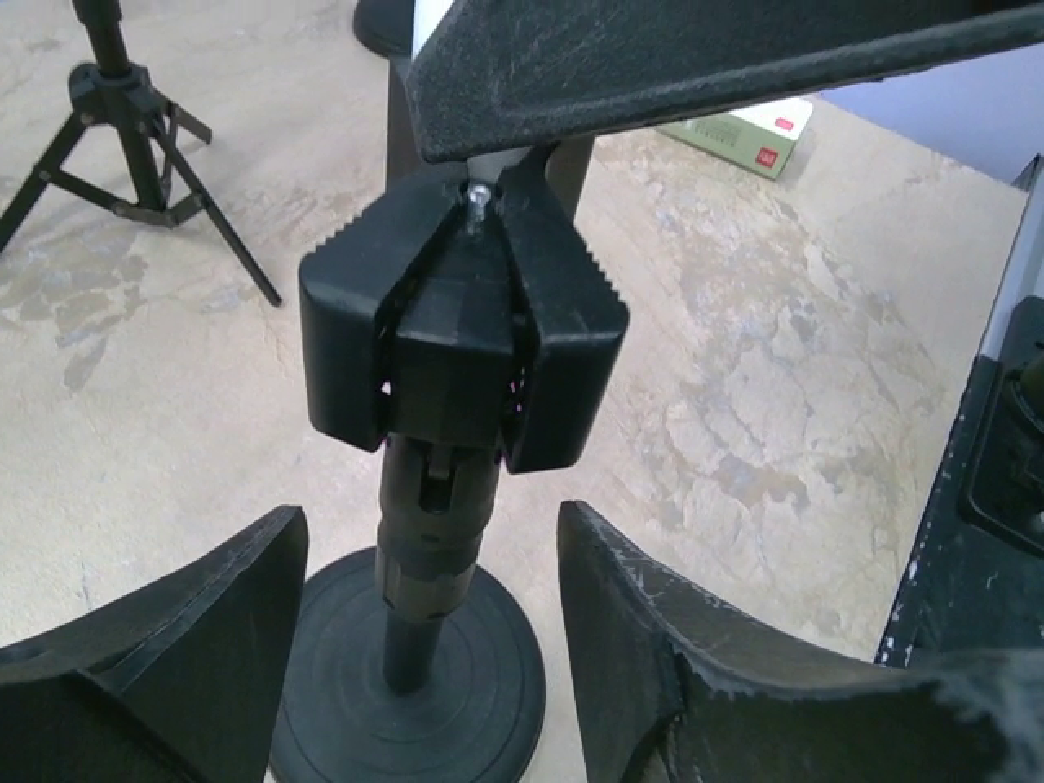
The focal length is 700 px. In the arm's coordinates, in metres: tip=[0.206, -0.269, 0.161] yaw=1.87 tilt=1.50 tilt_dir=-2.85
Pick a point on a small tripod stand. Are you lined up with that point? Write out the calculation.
Small tripod stand: pixel (116, 98)
Going straight down, the gripper lands at: (433, 516)
Error right in the picture ≈ -0.152 m
Error up in the picture ≈ 0.236 m
Picture right, in the arm's axes = (cos(yaw), sin(yaw)) = (cos(1.87), sin(1.87)) = (-0.295, 0.956)
Picture up, in the arm's axes = (-sin(yaw), cos(yaw)) = (-0.956, -0.295)
Move = error right * picture right + error up * picture up = -0.152 * (-0.295, 0.956) + 0.236 * (-0.956, -0.295) = (-0.181, -0.215) m
Target = tip + move = (0.206, -0.269) + (-0.181, -0.215) = (0.025, -0.484) m
Distance to move = sqrt((-0.181)^2 + (-0.215)^2) = 0.281 m
Lined up (within 0.02 m)? 0.281 >= 0.02, so no
